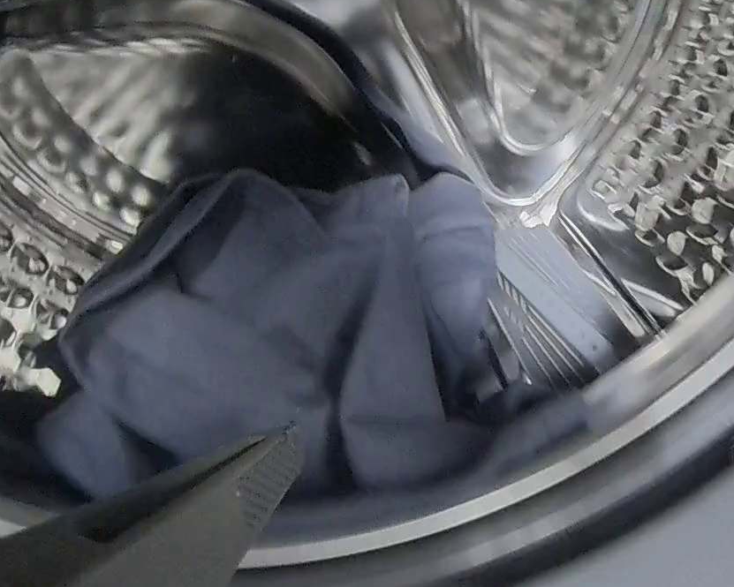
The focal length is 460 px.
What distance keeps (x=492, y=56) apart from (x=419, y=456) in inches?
9.05

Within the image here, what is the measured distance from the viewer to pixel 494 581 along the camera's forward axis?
0.128m

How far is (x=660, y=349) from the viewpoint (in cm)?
15.1

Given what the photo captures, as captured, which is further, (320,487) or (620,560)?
(320,487)

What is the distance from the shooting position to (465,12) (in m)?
0.225

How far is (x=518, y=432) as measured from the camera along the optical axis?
0.510 ft

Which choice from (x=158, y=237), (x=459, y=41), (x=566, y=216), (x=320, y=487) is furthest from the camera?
(x=566, y=216)

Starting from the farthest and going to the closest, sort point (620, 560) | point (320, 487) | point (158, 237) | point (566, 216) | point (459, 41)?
point (566, 216) → point (459, 41) → point (158, 237) → point (320, 487) → point (620, 560)

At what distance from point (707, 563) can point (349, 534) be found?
105mm

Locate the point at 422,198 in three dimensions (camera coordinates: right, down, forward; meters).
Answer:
(0.032, -0.056, 0.268)

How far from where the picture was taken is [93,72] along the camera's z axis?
24.1 cm

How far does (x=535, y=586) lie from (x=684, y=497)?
0.052 m

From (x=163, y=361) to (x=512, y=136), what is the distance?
10.04 inches

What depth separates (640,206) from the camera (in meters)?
0.257

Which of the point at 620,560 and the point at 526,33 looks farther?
the point at 526,33

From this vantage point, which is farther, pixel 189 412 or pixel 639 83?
pixel 639 83

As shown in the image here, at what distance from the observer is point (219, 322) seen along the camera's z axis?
0.177 meters

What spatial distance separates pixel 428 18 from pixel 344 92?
6.5 cm

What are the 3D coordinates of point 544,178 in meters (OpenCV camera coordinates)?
(0.131, -0.084, 0.318)

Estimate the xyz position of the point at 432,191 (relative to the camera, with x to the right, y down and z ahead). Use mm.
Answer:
(38, -61, 273)

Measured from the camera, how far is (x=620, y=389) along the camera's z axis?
0.150 m

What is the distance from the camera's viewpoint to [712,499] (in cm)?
10.7

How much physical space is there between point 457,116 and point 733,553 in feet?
0.872
